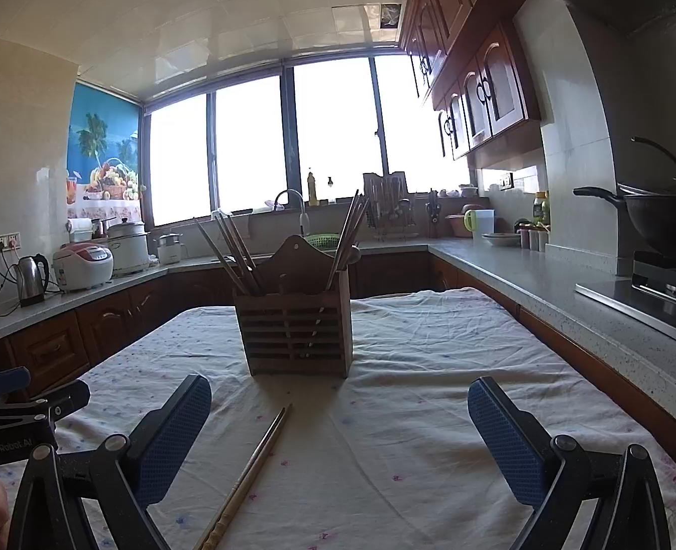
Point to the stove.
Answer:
(669, 284)

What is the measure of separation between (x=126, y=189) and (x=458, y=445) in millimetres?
2653

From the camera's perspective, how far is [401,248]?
145.2cm

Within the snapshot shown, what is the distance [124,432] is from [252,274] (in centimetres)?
28.0

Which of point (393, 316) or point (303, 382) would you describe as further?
point (393, 316)

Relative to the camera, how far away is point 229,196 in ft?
7.352

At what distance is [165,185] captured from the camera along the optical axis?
2244 mm

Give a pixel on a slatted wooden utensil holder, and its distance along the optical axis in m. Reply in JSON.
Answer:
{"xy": [299, 327], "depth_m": 0.385}

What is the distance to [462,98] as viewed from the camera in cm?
130.2

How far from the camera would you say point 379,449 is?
243mm

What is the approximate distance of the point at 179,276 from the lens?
1579 millimetres

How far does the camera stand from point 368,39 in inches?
69.97

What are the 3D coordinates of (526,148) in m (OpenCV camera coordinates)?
(0.876, -0.602, 1.167)

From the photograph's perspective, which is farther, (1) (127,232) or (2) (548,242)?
(1) (127,232)

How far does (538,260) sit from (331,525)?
0.895m

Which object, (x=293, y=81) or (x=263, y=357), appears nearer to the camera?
(x=263, y=357)

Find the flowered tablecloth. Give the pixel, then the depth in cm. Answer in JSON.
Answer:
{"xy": [412, 365], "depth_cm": 39.5}

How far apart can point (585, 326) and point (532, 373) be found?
0.101m

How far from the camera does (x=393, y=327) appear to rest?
545mm

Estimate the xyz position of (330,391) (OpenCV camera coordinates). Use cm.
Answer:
(-0.9, 14.0, 35.5)
